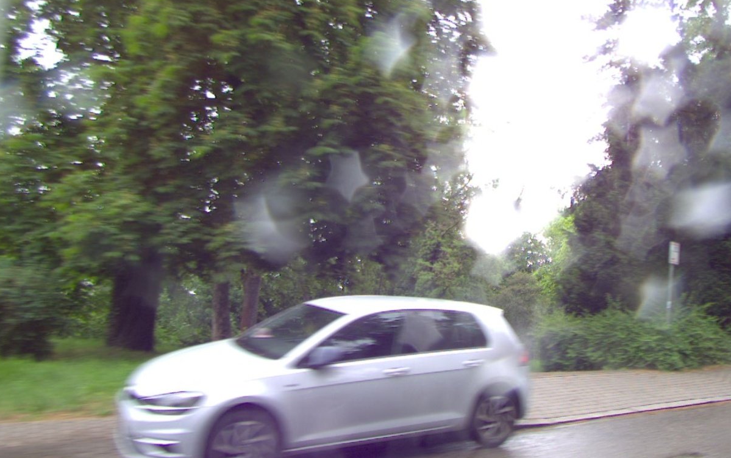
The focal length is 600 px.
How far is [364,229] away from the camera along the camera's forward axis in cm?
1016

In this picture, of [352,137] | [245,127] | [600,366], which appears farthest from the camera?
[600,366]

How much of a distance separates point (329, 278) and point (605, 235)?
9.45 m

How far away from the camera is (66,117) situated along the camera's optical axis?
14.0 metres

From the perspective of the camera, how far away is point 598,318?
13.3m

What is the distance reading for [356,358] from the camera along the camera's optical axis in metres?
5.44

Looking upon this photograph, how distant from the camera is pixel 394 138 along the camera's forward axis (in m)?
10.4

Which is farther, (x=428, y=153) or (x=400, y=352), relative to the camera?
(x=428, y=153)

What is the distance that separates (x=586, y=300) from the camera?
15.4 meters

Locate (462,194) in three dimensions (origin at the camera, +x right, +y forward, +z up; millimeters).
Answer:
(7098, 43533, 2381)

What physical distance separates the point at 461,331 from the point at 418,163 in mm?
6842

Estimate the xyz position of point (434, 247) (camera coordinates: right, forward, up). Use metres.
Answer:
(5.08, 43.59, -1.31)

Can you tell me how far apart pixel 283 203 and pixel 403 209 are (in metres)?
2.00

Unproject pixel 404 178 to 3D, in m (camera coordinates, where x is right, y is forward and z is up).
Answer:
(0.66, 10.07, 0.81)

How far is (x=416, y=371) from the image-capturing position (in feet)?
18.5

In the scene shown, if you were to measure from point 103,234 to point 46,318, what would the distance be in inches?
113

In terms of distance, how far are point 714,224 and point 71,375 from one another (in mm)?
12156

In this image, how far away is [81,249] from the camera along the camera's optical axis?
417 inches

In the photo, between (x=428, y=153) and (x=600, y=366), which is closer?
(x=428, y=153)

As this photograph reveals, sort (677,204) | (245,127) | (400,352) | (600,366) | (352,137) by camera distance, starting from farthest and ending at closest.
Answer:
(677,204)
(600,366)
(352,137)
(245,127)
(400,352)

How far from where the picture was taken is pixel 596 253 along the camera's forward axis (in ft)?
44.8

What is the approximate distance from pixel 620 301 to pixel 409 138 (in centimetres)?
689

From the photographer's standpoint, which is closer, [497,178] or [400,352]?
[400,352]
